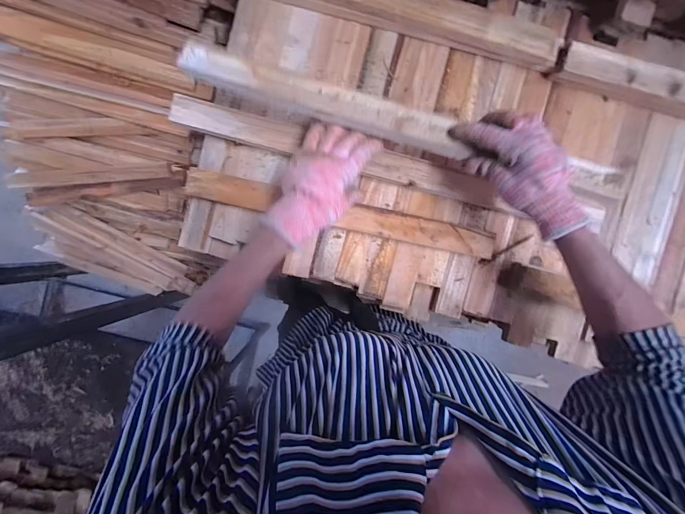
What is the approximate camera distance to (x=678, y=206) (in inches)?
19.97

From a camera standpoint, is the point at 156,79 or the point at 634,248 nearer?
the point at 634,248

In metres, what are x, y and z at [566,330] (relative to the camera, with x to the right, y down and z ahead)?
(0.363, 0.120, 0.507)

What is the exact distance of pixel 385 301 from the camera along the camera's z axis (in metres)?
0.497

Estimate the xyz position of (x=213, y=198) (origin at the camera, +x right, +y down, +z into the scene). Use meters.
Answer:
(-0.200, -0.091, 0.487)

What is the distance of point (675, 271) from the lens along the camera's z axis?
0.509 metres

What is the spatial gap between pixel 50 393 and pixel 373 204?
140.3 cm

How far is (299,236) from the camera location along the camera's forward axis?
37.3cm

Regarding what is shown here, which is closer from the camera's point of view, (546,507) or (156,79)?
(546,507)

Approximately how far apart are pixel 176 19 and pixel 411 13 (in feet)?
1.792

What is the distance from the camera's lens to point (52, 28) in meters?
0.745

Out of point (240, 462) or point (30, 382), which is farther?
point (30, 382)

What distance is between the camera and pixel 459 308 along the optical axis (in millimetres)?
500

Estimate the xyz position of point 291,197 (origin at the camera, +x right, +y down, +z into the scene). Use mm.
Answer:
(-63, -74, 385)

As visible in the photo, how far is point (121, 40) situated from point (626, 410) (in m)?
1.142

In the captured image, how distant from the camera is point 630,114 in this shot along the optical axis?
1.633ft

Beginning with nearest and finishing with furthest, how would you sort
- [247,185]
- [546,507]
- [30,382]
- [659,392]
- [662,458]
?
[546,507], [662,458], [659,392], [247,185], [30,382]

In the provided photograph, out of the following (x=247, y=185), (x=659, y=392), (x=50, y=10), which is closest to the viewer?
(x=659, y=392)

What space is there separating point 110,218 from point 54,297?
124.7cm

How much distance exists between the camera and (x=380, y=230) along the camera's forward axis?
48.1 centimetres

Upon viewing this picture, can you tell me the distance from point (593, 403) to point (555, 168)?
10.06 inches

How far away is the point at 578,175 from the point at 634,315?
18.2cm

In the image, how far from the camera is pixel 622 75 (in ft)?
1.505
